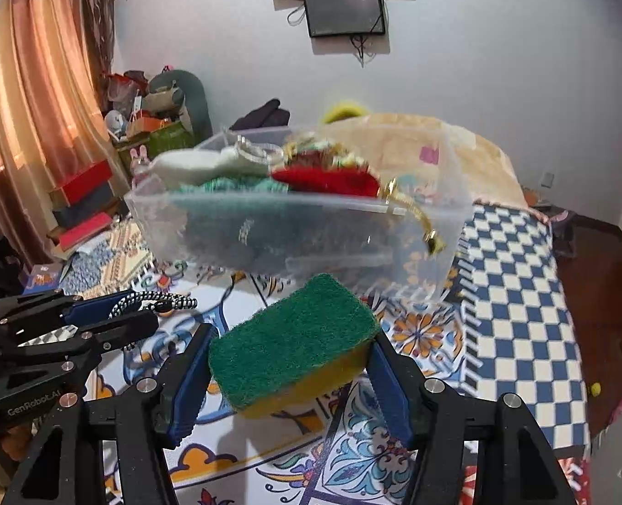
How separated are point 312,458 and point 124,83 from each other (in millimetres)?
2249

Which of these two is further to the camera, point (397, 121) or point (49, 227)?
point (49, 227)

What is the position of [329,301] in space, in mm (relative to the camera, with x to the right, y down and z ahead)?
(7, 19, 111)

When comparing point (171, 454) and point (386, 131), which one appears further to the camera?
point (386, 131)

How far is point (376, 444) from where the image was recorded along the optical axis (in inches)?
4.45

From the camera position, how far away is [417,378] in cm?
8.0

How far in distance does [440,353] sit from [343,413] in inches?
2.67

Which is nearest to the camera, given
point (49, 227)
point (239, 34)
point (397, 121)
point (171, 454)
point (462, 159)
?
point (171, 454)

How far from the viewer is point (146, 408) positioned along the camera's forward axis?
60 mm

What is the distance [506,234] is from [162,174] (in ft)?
1.064

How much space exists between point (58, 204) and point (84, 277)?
3.198 feet

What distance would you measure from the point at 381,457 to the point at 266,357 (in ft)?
0.265

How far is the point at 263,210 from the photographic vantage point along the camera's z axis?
16.8cm

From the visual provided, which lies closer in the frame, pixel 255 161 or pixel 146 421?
pixel 146 421

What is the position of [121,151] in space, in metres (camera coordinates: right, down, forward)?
(-1.196, -0.663, 1.429)

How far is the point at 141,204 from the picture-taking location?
7.92 inches

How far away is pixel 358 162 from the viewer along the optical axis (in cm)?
20.0

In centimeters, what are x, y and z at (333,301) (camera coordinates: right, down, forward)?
(0.9, 1.9, 11.1)

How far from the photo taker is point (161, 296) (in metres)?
0.175

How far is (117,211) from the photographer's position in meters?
1.032

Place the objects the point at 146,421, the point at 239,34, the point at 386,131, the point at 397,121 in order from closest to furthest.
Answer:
the point at 146,421
the point at 386,131
the point at 397,121
the point at 239,34

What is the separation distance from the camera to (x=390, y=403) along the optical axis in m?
0.080

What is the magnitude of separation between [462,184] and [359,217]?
6.8cm
